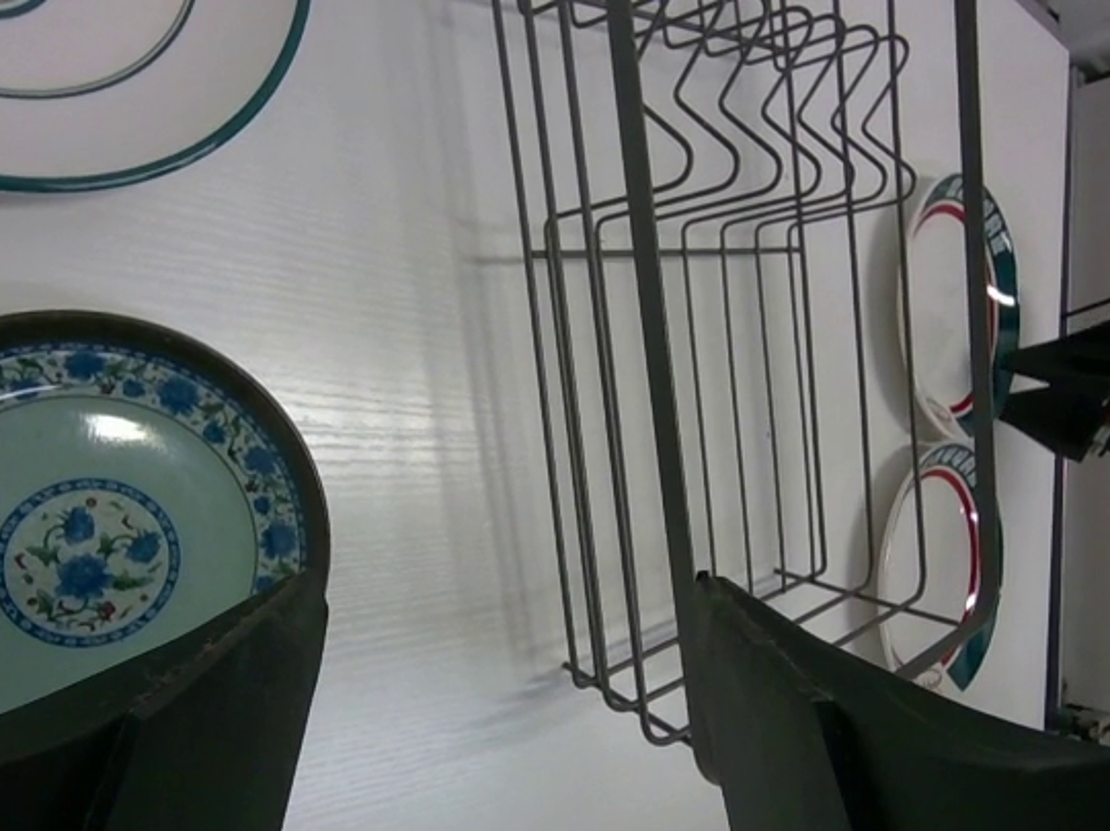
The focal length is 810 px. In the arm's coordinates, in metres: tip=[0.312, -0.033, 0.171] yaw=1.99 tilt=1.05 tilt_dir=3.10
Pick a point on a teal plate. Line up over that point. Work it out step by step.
Teal plate: at (91, 487)
Going straight down, the gripper lands at: (224, 556)
Gap right in the picture ≈ -0.042 m
Gap up in the picture ≈ 0.024 m
Picture right, in the arm's axes = (cos(yaw), sin(yaw)) = (cos(1.99), sin(1.99)) = (-0.407, 0.913)
Picture up, in the arm's axes = (-sin(yaw), cos(yaw)) = (-0.913, -0.407)
Move = gap right · picture right + gap up · picture up = -0.042 · (-0.407, 0.913) + 0.024 · (-0.913, -0.407) = (-0.005, -0.048) m
Target = tip + move = (0.312, -0.033) + (-0.005, -0.048) = (0.307, -0.081) m
Length of the move = √((-0.005)² + (-0.048)²) = 0.048 m
Lined up before moving (within 0.02 m)? 0.048 ≥ 0.02, so no
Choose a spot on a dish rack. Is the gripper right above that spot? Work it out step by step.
Dish rack: at (717, 179)
Going straight down, the gripper lands at: (224, 556)
Gap right in the picture ≈ 0.259 m
Gap up in the picture ≈ 0.196 m
Picture right, in the arm's axes = (cos(yaw), sin(yaw)) = (cos(1.99), sin(1.99)) = (-0.407, 0.913)
Picture up, in the arm's axes = (-sin(yaw), cos(yaw)) = (-0.913, -0.407)
Move = gap right · picture right + gap up · picture up = 0.259 · (-0.407, 0.913) + 0.196 · (-0.913, -0.407) = (-0.284, 0.157) m
Target = tip + move = (0.312, -0.033) + (-0.284, 0.157) = (0.028, 0.124) m
Length of the move = √((-0.284)² + 0.157²) = 0.325 m
Lined up (within 0.02 m)? 0.325 ≥ 0.02, so no
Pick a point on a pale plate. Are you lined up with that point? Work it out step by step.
Pale plate: at (1, 93)
Going straight down, the gripper lands at: (224, 556)
Gap right in the picture ≈ -0.067 m
Gap up in the picture ≈ 0.139 m
Picture right, in the arm's axes = (cos(yaw), sin(yaw)) = (cos(1.99), sin(1.99)) = (-0.407, 0.913)
Picture up, in the arm's axes = (-sin(yaw), cos(yaw)) = (-0.913, -0.407)
Move = gap right · picture right + gap up · picture up = -0.067 · (-0.407, 0.913) + 0.139 · (-0.913, -0.407) = (-0.100, -0.118) m
Target = tip + move = (0.312, -0.033) + (-0.100, -0.118) = (0.212, -0.151) m
Length of the move = √((-0.100)² + (-0.118)²) = 0.155 m
Lined up (within 0.02 m)? 0.155 ≥ 0.02, so no
